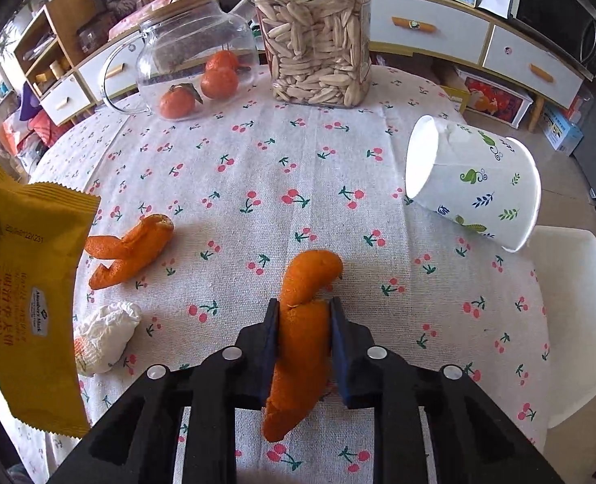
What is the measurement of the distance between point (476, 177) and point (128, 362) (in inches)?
9.22

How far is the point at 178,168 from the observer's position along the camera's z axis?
189 millimetres

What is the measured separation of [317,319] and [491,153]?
13.0 centimetres

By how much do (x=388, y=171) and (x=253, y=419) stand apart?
0.573ft

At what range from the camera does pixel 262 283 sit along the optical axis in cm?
13.8

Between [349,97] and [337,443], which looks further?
[349,97]

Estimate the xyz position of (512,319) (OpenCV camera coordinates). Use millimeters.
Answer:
(137, 50, 110)

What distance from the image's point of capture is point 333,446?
0.094 metres

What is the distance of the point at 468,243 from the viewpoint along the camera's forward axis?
0.134m

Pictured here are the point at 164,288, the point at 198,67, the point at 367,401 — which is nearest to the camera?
the point at 367,401

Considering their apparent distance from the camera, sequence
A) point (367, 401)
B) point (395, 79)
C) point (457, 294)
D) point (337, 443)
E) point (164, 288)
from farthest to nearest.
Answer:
point (395, 79) > point (164, 288) > point (457, 294) > point (337, 443) > point (367, 401)

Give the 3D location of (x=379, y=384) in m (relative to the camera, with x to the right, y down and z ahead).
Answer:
(0.025, 0.045, 0.066)

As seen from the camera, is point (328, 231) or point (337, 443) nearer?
point (337, 443)

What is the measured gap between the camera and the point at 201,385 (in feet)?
0.202

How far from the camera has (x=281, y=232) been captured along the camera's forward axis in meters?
0.150

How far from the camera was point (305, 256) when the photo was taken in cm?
11.7

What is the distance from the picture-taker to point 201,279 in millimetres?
143

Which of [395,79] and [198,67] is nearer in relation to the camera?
[198,67]

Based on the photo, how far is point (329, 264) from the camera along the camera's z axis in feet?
0.373

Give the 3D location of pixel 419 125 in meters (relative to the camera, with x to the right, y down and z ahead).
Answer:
(0.074, -0.073, 0.129)

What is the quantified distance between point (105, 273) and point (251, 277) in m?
0.106

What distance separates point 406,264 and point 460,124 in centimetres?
9.1

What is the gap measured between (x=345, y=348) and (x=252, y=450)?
8.4 cm
